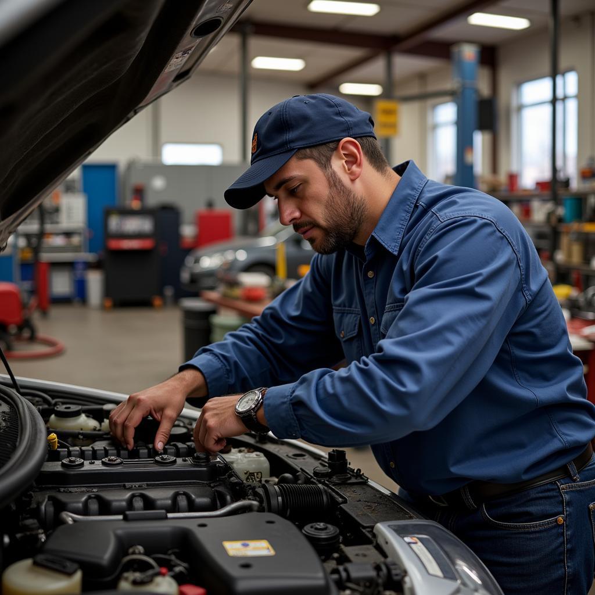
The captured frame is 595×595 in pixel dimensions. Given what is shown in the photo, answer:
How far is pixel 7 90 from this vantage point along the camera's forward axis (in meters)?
0.78

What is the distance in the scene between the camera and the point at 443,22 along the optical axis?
9.27 meters

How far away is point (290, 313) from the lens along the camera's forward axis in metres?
1.64

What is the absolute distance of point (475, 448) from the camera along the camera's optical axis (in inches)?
46.6

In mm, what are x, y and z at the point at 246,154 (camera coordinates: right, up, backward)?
(-736, 2075, -10062)

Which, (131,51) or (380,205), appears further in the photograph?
(380,205)

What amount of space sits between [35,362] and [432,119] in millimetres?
9692

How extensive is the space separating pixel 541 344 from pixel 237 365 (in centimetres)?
65

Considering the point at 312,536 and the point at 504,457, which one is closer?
the point at 312,536

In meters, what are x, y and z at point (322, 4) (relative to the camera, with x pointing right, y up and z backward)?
(0.33, 3.77, -8.94)

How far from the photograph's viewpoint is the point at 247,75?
32.0ft

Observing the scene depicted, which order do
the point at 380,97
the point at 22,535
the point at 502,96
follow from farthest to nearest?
the point at 380,97
the point at 502,96
the point at 22,535

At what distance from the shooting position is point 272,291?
4871mm

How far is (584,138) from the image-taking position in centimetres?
980

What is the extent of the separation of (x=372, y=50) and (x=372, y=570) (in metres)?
10.5

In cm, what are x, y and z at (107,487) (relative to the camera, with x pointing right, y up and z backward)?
(-31, -31, -113)

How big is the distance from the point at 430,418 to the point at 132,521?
1.48 ft

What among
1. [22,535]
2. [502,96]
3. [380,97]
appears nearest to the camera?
[22,535]

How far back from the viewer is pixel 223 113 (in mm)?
13367

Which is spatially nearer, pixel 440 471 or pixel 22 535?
pixel 22 535

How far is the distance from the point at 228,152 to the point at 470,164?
844 cm

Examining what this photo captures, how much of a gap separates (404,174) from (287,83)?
1324 centimetres

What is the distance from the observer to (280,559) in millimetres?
845
